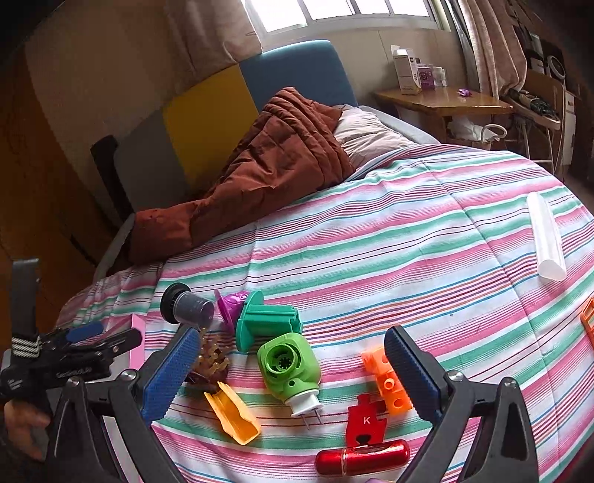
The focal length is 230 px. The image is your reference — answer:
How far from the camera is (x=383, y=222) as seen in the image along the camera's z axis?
0.946ft

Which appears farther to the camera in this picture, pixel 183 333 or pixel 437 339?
pixel 437 339

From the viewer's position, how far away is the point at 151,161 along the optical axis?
30.95 inches

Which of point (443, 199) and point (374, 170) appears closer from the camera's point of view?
point (443, 199)

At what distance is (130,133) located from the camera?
28.76 inches

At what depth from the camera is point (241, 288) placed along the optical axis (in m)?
0.30

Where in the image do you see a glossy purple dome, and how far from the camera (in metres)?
(232,305), 0.238 metres

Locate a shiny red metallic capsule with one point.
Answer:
(362, 461)

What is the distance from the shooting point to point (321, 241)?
1.005ft

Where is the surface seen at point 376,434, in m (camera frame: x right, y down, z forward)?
(0.064, 0.133, 0.127)

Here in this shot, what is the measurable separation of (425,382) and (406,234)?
234 millimetres

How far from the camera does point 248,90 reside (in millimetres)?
661

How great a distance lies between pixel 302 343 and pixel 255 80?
87.0 centimetres

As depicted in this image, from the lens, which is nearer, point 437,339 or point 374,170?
point 437,339

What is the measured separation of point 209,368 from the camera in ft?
0.63

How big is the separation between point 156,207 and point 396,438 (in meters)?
1.13

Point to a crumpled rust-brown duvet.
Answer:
(267, 164)

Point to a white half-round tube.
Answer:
(546, 238)

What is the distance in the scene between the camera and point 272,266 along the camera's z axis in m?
0.31

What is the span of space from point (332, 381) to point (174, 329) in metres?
0.23

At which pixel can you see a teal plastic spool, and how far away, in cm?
(266, 321), 21.4 cm

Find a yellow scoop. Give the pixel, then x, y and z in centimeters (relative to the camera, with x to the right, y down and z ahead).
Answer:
(234, 418), at (-5.5, 15.1, 17.4)

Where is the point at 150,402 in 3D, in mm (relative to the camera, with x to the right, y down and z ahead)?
(-51, 51, 58)
